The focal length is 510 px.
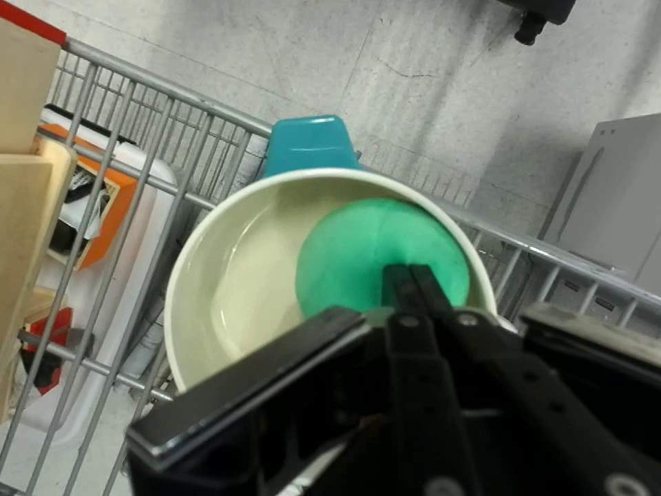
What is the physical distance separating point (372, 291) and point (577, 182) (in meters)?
0.781

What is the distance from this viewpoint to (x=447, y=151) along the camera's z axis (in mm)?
931

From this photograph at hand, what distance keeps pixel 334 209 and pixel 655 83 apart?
0.955 metres

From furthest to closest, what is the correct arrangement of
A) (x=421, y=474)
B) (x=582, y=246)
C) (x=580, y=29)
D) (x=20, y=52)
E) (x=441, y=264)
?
(x=580, y=29), (x=582, y=246), (x=20, y=52), (x=441, y=264), (x=421, y=474)

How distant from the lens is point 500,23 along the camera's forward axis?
2.942 ft

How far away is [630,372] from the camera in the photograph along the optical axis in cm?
10.6

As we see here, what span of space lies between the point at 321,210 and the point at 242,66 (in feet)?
2.643

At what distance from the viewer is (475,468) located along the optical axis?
74mm

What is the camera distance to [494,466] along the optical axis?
0.083m

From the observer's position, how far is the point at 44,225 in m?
0.243

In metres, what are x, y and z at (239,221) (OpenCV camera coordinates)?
(-0.035, -0.010, 0.193)

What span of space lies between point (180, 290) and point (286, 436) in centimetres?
9.9

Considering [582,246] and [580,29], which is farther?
[580,29]

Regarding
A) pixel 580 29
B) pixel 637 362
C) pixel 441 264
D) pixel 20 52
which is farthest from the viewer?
pixel 580 29

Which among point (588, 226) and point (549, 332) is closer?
point (549, 332)

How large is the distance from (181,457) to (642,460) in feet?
0.233

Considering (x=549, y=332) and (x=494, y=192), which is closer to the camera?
(x=549, y=332)

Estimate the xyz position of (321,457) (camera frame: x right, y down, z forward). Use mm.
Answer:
(-2, 46, 111)

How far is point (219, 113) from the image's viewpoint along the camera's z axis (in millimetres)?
235

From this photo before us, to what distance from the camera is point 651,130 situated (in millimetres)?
693

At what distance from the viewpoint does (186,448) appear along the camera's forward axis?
3.29 inches

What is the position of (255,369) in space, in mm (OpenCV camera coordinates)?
(-15, 25, 103)

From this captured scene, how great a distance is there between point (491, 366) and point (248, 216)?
0.118m
